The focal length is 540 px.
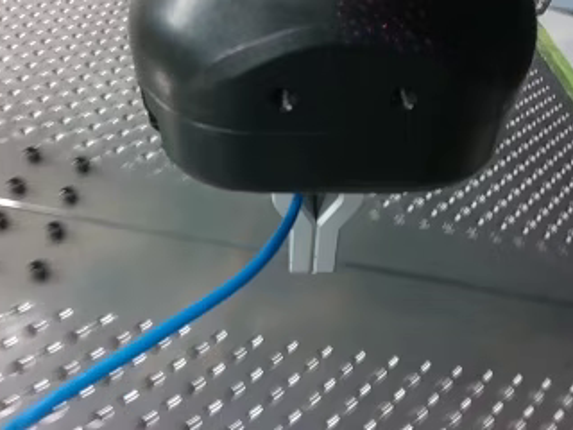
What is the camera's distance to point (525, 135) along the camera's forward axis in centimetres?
56.7

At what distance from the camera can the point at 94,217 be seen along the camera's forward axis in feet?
1.06

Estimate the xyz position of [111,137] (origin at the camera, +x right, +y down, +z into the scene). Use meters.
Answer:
(-0.123, -0.055, 0.383)

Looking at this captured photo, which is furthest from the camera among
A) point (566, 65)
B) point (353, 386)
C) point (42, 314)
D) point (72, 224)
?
point (566, 65)

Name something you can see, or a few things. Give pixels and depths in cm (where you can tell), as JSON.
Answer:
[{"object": "perforated table", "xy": [441, 377], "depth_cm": 31.0}, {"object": "blue cable", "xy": [183, 318]}]

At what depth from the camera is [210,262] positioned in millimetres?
324

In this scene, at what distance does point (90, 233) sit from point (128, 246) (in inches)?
0.90

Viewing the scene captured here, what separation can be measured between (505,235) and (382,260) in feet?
0.40

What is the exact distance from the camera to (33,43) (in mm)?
441

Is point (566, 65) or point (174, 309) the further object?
point (566, 65)

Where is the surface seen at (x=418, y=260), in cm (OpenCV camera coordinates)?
(9.1, 3.2, 37.8)

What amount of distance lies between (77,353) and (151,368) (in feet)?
0.12

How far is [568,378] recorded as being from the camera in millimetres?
337

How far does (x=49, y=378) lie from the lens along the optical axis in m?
0.25

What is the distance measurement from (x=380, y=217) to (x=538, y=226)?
144 mm

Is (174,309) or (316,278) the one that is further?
(316,278)

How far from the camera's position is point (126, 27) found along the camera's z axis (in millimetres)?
503

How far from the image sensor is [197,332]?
28.6 centimetres
